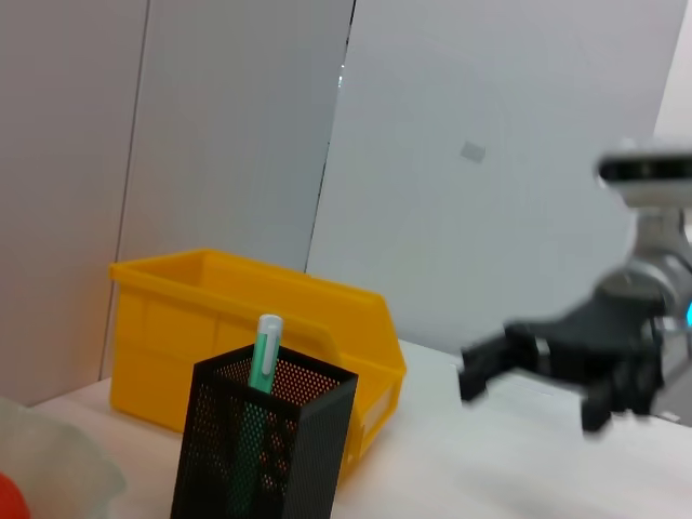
Question: Give the 3D distance separating the point at column 557, row 40 and the point at column 210, row 128. In cm, please.
Answer: 44.4

Question: Is the point at column 557, row 40 or is the point at column 210, row 42 the farther one from the camera?
Answer: point at column 557, row 40

Question: Tell me how far into the scene the point at column 581, row 462 sits, measured from the camera. In cm, please.
Answer: 61.1

Question: Quick one: the point at column 103, row 338 nearer the lens than the point at column 584, row 228? Write 1 for yes and 0 for no.
Answer: 1

Question: I'd like the distance from the camera to the point at column 248, row 434. In cm, please.
Answer: 35.8

Question: Give me the range from the camera to the point at column 210, row 128. In cm, please.
Answer: 64.3

